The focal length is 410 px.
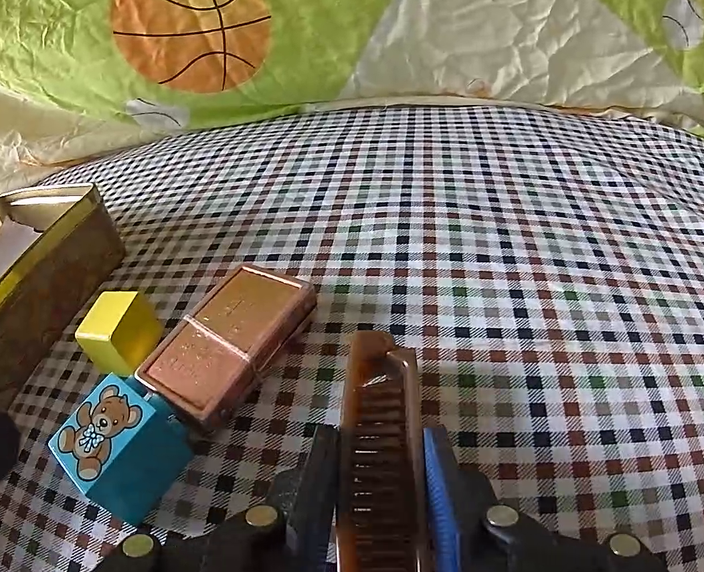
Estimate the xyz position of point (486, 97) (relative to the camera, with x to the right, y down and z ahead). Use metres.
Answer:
(0.127, -0.188, 0.357)

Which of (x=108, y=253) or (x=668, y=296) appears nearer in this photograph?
(x=668, y=296)

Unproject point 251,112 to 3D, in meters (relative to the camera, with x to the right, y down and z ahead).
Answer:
(-0.101, -0.176, 0.380)

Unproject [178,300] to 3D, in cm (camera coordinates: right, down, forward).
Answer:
(-9.1, 0.6, 20.3)

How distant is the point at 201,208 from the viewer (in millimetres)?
275

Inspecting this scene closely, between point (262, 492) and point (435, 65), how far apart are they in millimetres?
364

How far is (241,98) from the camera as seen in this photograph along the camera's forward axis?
36.1 cm

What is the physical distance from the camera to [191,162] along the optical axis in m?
0.343

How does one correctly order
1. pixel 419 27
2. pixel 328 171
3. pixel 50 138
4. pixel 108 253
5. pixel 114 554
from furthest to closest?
pixel 50 138 → pixel 419 27 → pixel 328 171 → pixel 108 253 → pixel 114 554

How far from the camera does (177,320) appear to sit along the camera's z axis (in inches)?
7.52

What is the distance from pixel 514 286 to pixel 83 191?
0.261 m

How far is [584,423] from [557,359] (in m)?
0.031

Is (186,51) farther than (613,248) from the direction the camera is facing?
Yes

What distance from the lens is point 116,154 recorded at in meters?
0.411

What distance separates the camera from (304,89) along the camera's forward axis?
14.08 inches

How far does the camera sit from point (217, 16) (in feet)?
0.974

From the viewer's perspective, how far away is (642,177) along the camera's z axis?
25.8 centimetres

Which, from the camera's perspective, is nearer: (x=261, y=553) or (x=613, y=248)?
(x=261, y=553)

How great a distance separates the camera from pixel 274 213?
0.254m

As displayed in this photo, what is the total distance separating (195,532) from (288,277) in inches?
4.27

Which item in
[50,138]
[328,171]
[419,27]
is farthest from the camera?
[50,138]

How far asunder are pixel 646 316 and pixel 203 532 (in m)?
0.210

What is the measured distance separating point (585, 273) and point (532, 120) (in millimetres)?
214
